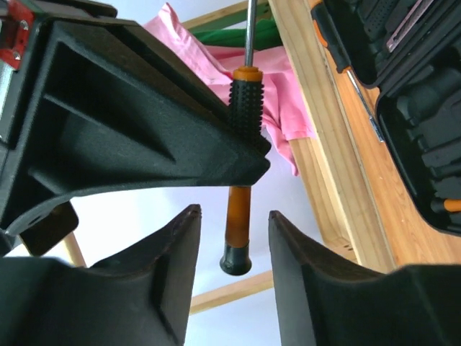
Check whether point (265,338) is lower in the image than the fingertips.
Yes.
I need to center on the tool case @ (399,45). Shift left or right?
Right.
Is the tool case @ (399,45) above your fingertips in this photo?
Yes.
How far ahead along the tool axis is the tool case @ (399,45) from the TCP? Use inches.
About 6.0 in.
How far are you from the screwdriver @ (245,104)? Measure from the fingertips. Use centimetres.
About 6.5 cm.
